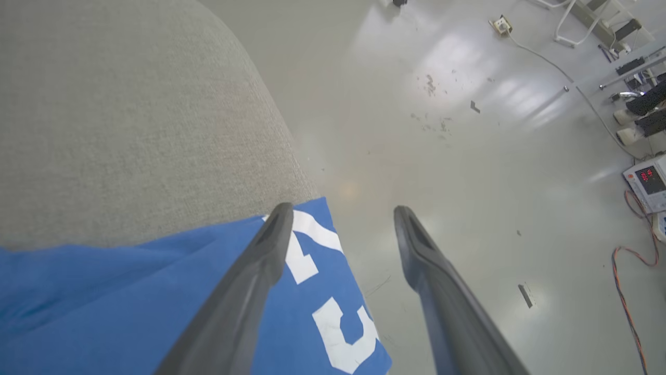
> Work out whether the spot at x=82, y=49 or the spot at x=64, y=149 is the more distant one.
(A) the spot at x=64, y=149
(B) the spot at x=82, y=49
(B)
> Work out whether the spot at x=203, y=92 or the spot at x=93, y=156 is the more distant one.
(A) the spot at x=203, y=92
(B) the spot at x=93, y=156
(A)
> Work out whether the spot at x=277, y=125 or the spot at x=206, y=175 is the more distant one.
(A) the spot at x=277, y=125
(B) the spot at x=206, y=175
(A)
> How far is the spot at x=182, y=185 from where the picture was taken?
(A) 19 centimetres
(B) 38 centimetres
(A)
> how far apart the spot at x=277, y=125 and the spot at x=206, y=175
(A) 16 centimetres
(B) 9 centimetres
(B)
